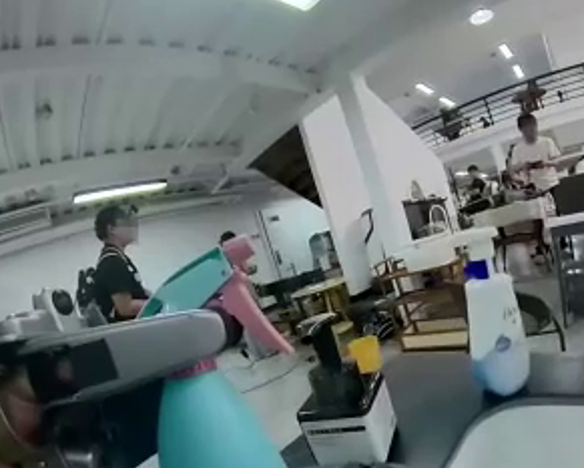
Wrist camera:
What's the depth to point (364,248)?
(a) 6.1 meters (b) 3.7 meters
b
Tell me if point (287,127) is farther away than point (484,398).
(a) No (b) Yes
b
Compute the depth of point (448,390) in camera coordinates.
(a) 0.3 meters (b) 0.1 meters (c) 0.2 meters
a
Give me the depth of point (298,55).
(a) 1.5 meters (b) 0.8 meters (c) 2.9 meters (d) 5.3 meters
c
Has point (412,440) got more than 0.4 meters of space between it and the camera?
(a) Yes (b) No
b
